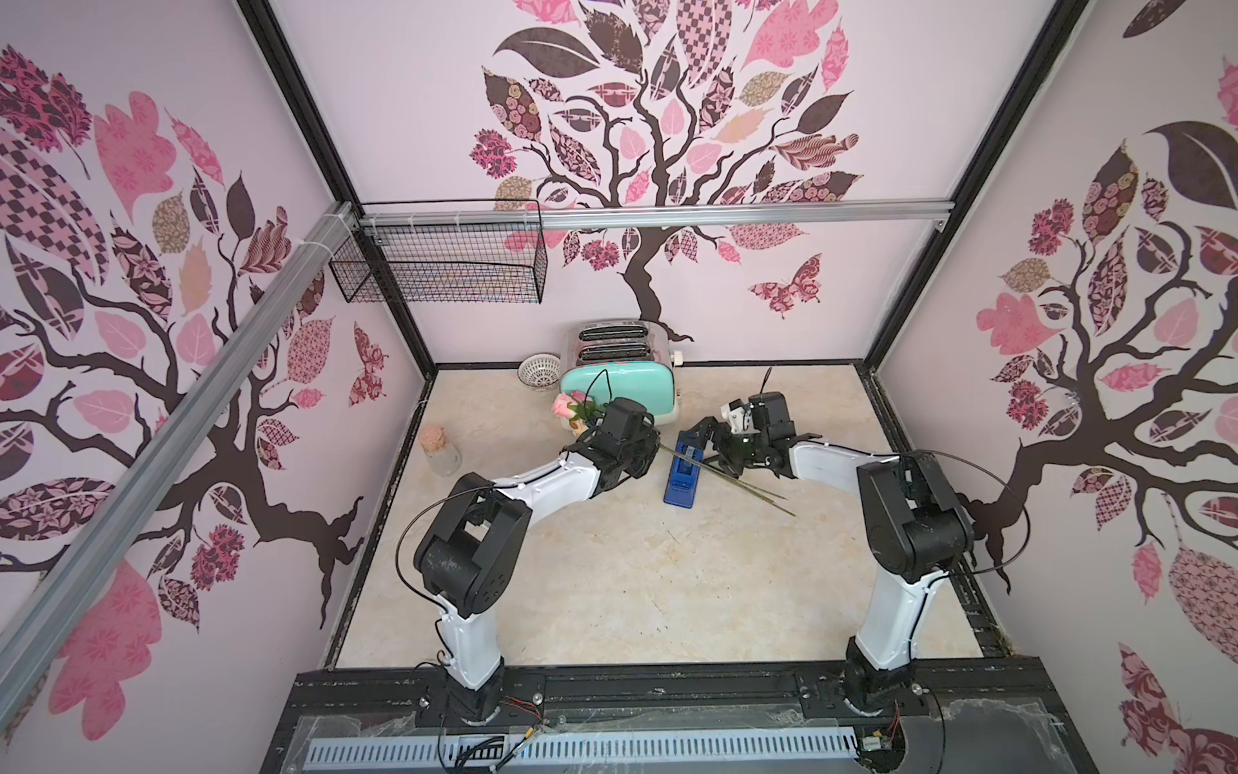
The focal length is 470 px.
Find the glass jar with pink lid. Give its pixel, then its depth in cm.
(444, 456), 98.5 cm
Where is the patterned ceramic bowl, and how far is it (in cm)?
(539, 369), 119.2 cm
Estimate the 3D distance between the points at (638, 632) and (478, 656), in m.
0.309
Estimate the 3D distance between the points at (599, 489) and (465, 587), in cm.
26.0
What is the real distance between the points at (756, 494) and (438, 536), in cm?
58.0
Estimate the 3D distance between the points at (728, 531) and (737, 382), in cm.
41.7
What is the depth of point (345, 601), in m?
0.904
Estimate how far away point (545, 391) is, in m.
1.135
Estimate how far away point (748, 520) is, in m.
0.957
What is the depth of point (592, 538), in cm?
93.3
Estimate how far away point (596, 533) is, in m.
0.940
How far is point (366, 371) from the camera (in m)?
0.997
